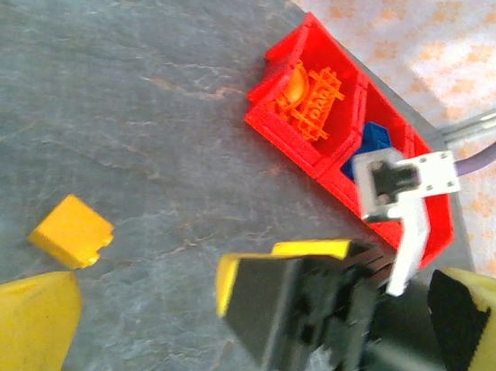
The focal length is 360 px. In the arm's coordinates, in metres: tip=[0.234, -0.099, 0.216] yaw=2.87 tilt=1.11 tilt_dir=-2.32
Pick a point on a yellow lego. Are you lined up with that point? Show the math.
Yellow lego: at (73, 232)
Where the gripper would land if lowered vertically: (44, 316)
Offset right in the picture ≈ 0.000 m
Offset up in the picture ≈ 0.050 m
Picture right, in the arm's axes = (cos(yaw), sin(yaw)) = (cos(2.87), sin(2.87)) = (-0.963, 0.268)
Picture up, in the arm's axes = (-sin(yaw), cos(yaw)) = (-0.268, -0.963)
Move = offset right × picture right + offset up × picture up = 0.000 × (-0.963, 0.268) + 0.050 × (-0.268, -0.963) = (-0.013, -0.048) m
Goal = tip + move = (0.234, -0.099) + (-0.013, -0.048) = (0.221, -0.147) m
Distance to move = √((-0.013)² + (-0.048)²) = 0.050 m
Lined up (within 0.02 m)? 0.050 ≥ 0.02, so no
